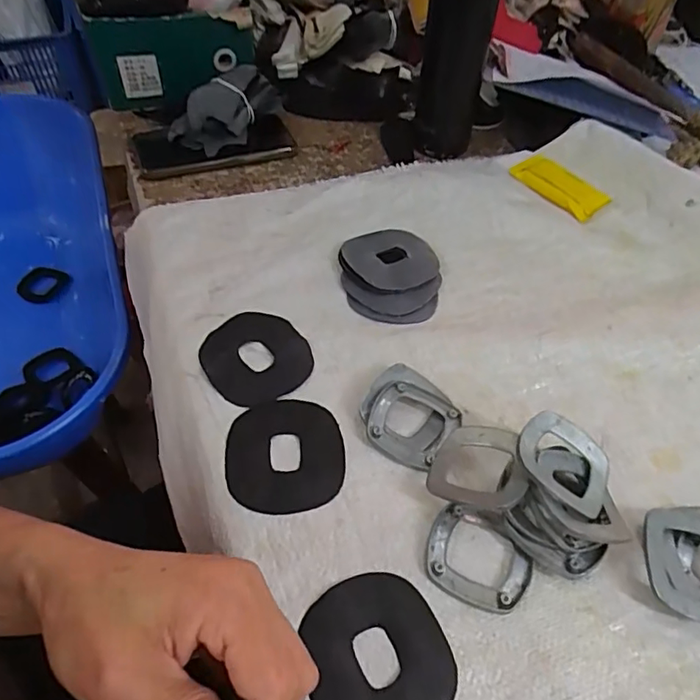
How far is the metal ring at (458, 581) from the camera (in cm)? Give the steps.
Opposite edges: (429, 531), (530, 582)
Physical size ≈ 6.8 cm
Size in the image = sqrt((530 - 429)^2 + (582 - 531)^2) = 113 px
Focal length ≈ 540 px
Distance = focal length * physical size / size in the image = 540 * 6.8 / 113 = 32.5 cm
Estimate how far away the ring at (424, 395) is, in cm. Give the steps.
Opposite edges: (369, 388), (442, 441)
Physical size ≈ 6.3 cm
Size in the image = sqrt((442 - 369)^2 + (441 - 388)^2) = 90 px
Distance = focal length * physical size / size in the image = 540 * 6.3 / 90 = 37.8 cm
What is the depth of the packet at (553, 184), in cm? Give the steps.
Opposite edges: (521, 162), (596, 211)
Physical size ≈ 9.3 cm
Size in the image = sqrt((596 - 521)^2 + (211 - 162)^2) = 90 px
Distance = focal length * physical size / size in the image = 540 * 9.3 / 90 = 55.8 cm
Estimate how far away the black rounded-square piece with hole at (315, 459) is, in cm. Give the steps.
Opposite edges: (225, 458), (345, 458)
Physical size ≈ 8.0 cm
Size in the image = 345 - 225 = 120 px
Distance = focal length * physical size / size in the image = 540 * 8.0 / 120 = 36.0 cm
